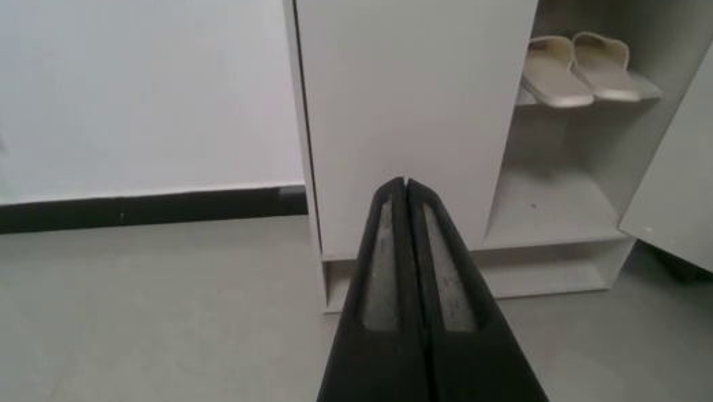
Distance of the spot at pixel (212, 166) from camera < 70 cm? nope
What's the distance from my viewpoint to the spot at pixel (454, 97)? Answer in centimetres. 60.4 cm or so.
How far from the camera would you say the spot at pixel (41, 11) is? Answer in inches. I'd say 31.5 in.
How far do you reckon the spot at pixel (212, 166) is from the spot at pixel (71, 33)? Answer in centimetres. Around 35.1 cm, point to point.
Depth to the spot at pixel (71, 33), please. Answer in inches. The camera is 32.5 in from the spot at pixel (71, 33).
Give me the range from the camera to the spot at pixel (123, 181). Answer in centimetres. Around 102.6 cm.
